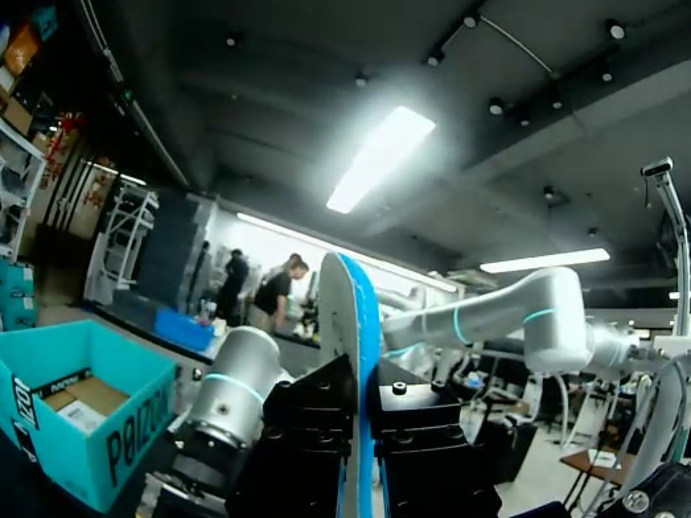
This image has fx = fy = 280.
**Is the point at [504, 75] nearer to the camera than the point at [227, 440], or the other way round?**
It's the point at [227, 440].

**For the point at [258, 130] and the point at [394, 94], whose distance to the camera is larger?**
the point at [258, 130]

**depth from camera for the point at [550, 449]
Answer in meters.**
Its depth is about 1.90 m.

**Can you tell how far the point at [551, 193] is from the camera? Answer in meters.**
The point at [551, 193] sits about 2.33 m away.

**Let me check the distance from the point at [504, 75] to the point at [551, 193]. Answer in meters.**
Around 1.56 m.

